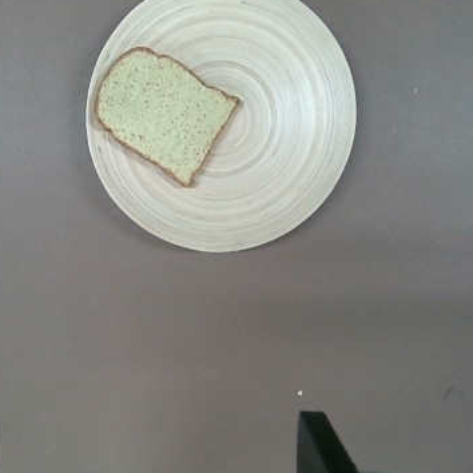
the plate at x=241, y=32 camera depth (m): 0.588
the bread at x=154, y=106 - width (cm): 14.2
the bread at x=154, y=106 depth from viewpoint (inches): 22.8
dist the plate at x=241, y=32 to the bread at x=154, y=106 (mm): 131
